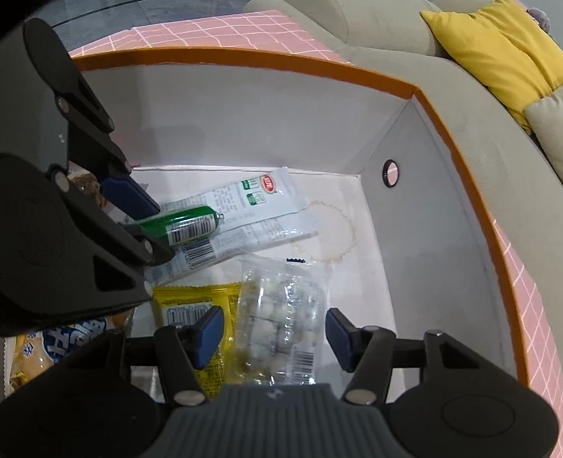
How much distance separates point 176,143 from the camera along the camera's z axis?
198mm

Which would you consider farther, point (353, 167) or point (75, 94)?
point (353, 167)

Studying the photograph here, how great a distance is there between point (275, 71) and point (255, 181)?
0.306 ft

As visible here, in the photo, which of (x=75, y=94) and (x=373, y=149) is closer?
(x=75, y=94)

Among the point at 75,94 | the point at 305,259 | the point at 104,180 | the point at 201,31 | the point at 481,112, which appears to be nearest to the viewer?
the point at 75,94

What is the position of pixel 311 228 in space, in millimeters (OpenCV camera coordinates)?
(23, -1, 225)

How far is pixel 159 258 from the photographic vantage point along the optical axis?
0.147 meters

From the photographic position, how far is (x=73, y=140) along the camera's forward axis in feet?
0.318

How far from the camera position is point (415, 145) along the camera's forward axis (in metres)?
0.187

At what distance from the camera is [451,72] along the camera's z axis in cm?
51.4

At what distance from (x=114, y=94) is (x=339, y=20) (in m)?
0.510

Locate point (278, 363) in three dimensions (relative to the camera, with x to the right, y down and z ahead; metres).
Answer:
(-0.002, 0.079, 0.158)

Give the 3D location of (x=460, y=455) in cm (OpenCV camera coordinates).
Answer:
(3.2, 4.0, 3.3)

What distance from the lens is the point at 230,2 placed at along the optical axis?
4.405 ft

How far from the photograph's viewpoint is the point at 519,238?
1.027 feet

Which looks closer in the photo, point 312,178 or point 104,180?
point 104,180

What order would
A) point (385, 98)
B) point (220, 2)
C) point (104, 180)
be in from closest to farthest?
point (104, 180)
point (385, 98)
point (220, 2)

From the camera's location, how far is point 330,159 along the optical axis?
0.786ft

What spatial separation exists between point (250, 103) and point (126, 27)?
4.893ft

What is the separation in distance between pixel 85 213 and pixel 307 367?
0.144 meters

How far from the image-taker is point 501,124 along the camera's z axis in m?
0.445

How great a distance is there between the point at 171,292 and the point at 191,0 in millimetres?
1876

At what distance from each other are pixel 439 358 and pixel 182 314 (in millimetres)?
143
